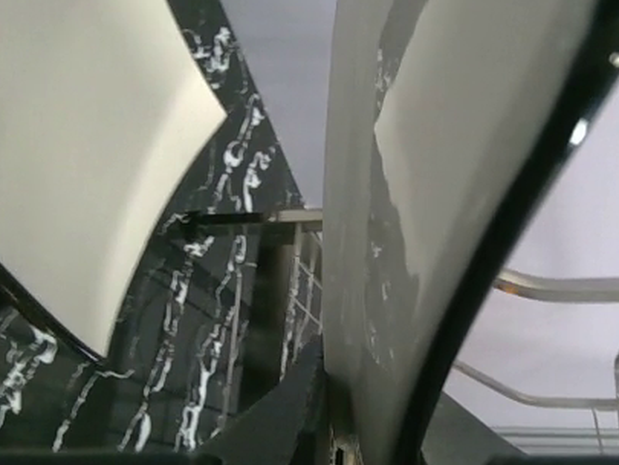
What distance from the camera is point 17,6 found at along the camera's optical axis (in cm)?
26.4

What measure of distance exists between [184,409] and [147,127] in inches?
8.09

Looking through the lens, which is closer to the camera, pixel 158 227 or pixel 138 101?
pixel 138 101

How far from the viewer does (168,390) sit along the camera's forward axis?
410mm

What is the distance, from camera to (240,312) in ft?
1.713

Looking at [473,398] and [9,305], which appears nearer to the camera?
[9,305]

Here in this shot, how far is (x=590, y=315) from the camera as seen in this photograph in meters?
0.757

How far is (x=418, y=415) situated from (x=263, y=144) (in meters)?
0.526

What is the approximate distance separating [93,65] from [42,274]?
0.108m

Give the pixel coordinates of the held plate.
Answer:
(494, 132)

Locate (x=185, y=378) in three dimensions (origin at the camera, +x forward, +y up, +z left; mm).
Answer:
(430, -105, 88)

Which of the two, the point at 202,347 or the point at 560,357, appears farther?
the point at 560,357

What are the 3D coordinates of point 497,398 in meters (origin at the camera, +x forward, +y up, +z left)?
(0.976, -0.284, -0.321)

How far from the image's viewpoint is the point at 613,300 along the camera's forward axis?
0.335 m

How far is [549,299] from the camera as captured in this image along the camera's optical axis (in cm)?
34.6

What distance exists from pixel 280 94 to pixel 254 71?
3.2 cm

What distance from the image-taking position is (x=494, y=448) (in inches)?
2.97

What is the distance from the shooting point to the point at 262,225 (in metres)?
0.436
